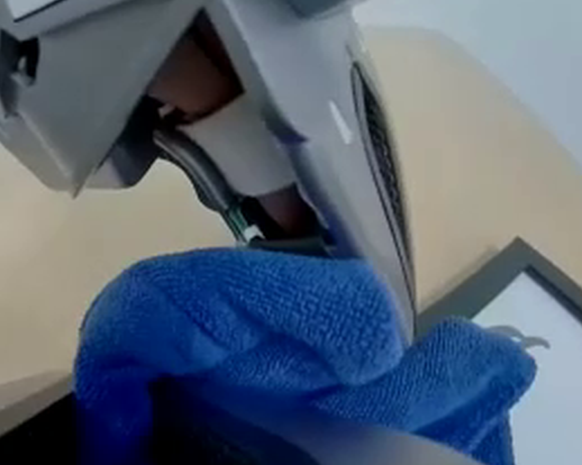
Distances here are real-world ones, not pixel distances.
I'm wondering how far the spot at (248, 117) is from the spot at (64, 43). roughly 5 centimeters
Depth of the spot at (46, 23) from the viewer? roughly 5 centimeters
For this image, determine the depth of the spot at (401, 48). roughly 58 centimeters
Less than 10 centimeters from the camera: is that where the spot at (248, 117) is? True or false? true
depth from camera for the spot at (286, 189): roughly 9 centimeters
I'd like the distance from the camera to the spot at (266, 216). roughly 10 centimeters
